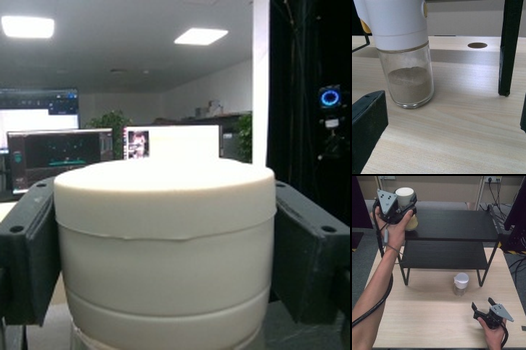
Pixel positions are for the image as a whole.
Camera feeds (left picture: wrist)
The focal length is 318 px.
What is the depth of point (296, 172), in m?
1.096
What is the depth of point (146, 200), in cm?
6.4
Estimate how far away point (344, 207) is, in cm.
105.0
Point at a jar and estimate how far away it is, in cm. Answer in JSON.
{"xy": [162, 241], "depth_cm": 6.4}
